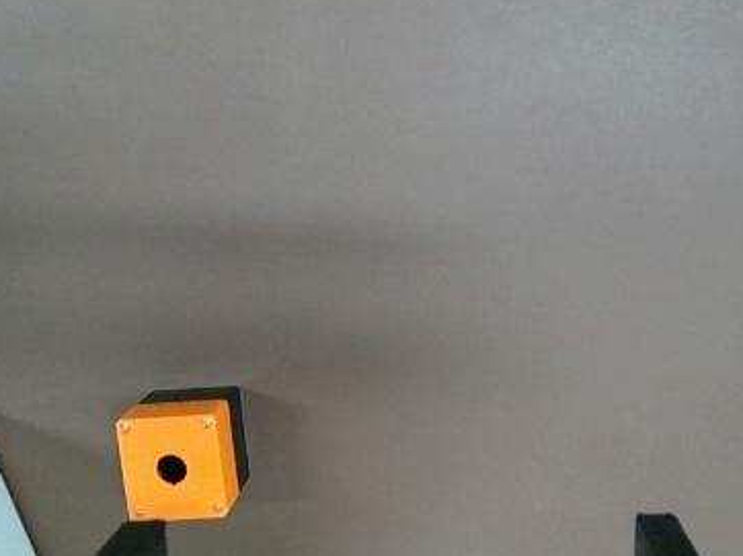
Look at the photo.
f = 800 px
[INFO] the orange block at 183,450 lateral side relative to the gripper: left
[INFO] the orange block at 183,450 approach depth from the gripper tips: 38.2 cm
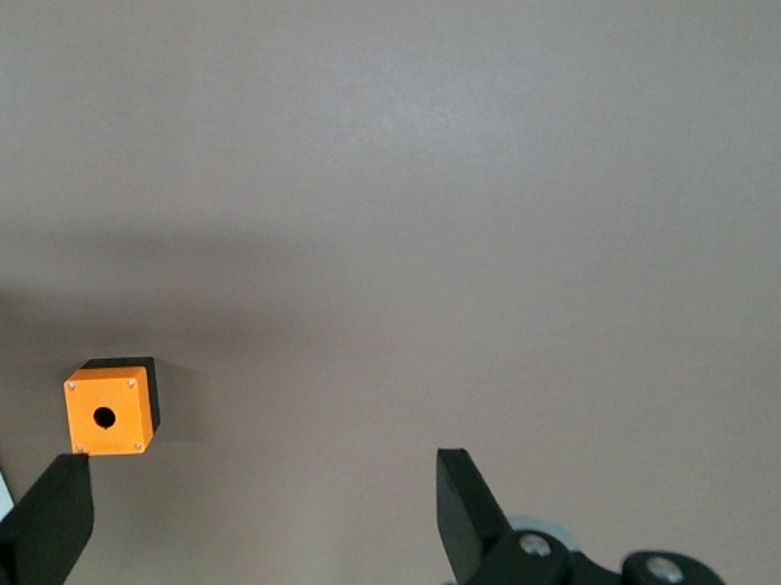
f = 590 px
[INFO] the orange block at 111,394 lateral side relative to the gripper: left
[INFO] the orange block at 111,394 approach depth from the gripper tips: 38.6 cm
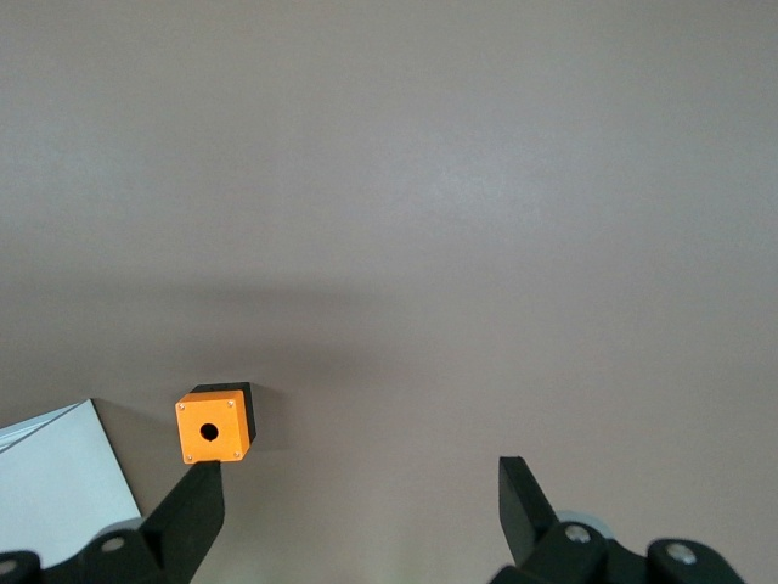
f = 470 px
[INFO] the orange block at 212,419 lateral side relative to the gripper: left
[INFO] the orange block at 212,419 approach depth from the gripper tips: 37.7 cm
